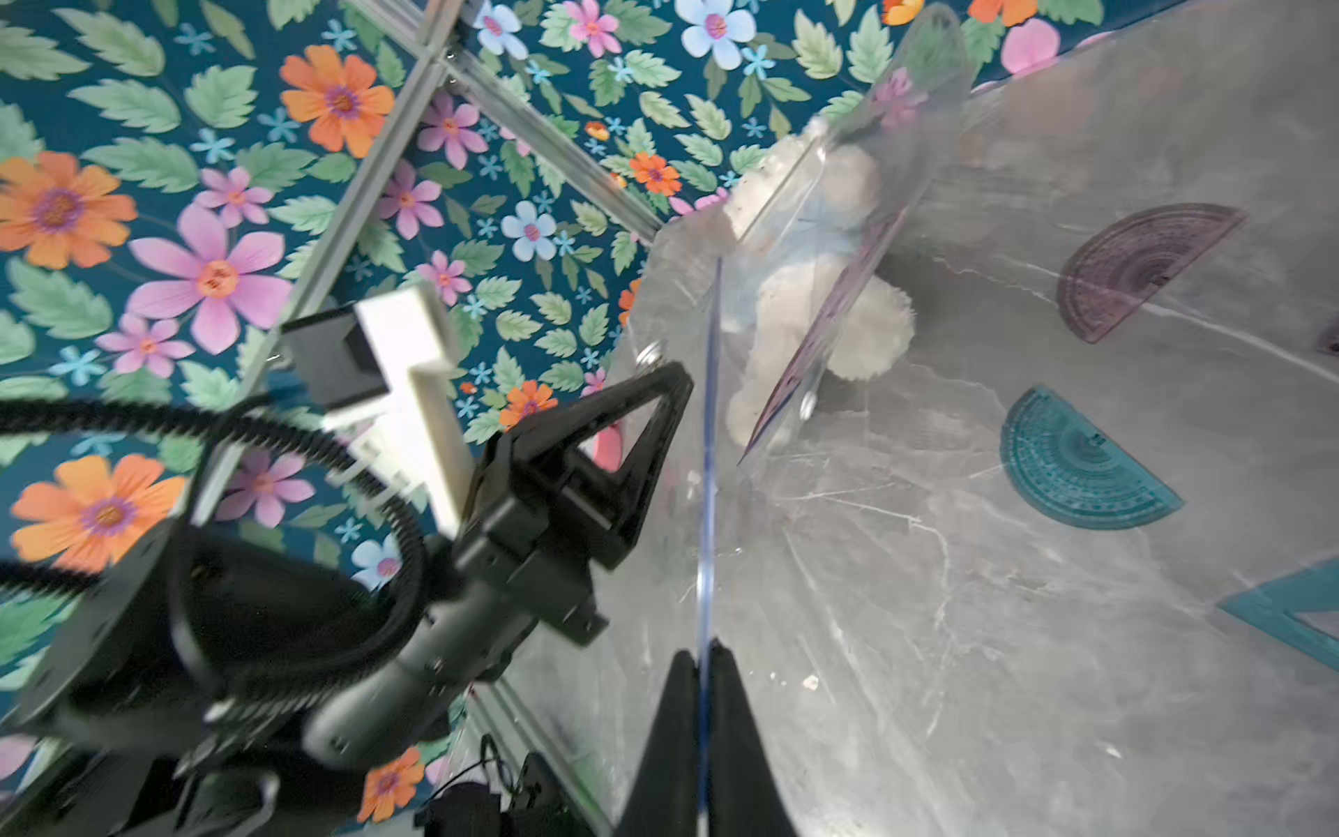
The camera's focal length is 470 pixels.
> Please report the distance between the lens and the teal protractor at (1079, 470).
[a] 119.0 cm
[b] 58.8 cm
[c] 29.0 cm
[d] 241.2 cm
[c] 29.0 cm
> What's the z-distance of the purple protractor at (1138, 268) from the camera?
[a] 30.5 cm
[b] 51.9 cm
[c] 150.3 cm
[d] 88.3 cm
[a] 30.5 cm
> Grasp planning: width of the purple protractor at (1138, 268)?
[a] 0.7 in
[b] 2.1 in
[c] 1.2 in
[b] 2.1 in
